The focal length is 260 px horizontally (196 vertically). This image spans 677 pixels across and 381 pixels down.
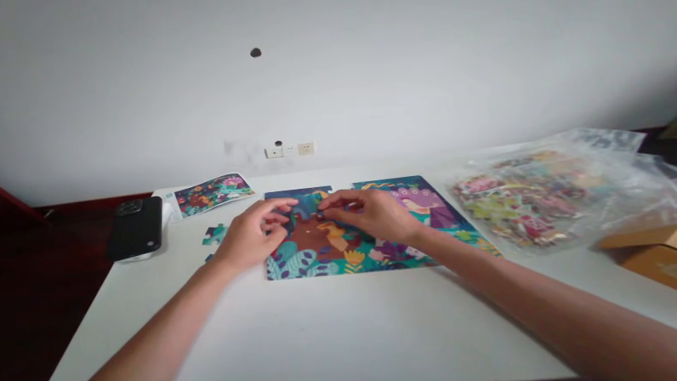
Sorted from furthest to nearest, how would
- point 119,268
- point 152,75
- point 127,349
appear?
point 152,75
point 119,268
point 127,349

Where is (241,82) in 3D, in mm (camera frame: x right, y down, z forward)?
(-443, -656, 1112)

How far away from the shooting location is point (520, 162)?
21.47 inches

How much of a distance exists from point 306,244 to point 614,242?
0.376 meters

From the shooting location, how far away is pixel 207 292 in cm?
28.5

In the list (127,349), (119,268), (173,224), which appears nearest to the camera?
(127,349)

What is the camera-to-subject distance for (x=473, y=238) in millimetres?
435

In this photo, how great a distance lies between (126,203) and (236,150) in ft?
3.301

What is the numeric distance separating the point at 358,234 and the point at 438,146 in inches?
53.08

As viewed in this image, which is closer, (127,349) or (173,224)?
(127,349)

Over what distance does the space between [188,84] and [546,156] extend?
1.359 metres

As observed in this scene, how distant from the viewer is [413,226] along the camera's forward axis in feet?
1.177

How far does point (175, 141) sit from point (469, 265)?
1578 millimetres

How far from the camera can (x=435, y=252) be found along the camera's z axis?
35.3 centimetres

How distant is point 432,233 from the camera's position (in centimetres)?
35.3

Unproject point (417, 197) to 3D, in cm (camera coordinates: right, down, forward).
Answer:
(12.9, 1.5, 50.8)

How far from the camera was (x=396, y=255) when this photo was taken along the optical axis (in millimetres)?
403

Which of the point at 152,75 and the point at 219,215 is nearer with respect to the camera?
the point at 219,215

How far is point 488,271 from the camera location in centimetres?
32.7

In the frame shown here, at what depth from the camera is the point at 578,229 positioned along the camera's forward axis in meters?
0.418

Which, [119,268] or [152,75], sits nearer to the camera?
[119,268]

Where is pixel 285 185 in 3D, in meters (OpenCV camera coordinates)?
(-0.328, -0.044, 1.551)

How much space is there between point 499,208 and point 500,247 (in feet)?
0.261
